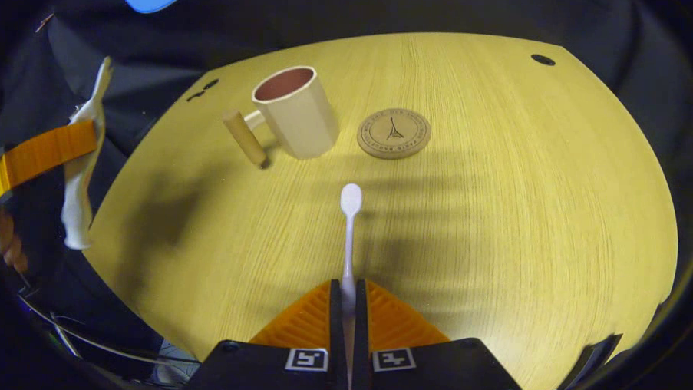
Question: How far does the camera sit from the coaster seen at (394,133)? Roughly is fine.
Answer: 0.29 metres

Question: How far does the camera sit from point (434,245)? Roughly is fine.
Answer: 0.21 metres

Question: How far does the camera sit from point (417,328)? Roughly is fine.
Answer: 0.09 metres

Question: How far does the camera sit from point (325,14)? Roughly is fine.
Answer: 0.42 metres

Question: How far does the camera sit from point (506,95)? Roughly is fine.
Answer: 0.28 metres

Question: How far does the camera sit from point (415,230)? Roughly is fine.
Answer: 0.22 metres

